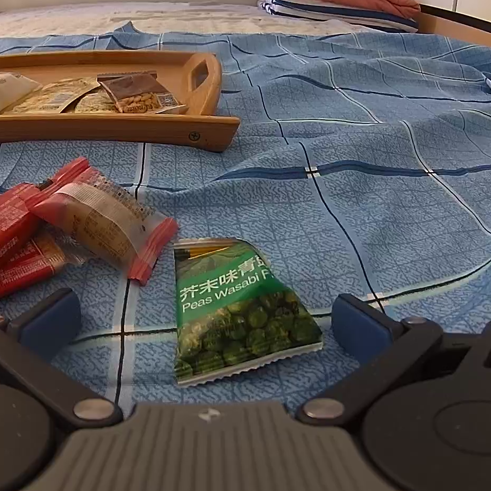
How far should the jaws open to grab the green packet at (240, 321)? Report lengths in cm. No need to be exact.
Maybe 5 cm.
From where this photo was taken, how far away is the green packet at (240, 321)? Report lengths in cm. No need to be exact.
The green packet at (240, 321) sits about 13 cm away.
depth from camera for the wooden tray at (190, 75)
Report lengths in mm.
The wooden tray at (190, 75) sits about 407 mm away.
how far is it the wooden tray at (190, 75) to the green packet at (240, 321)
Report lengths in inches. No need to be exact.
13 in
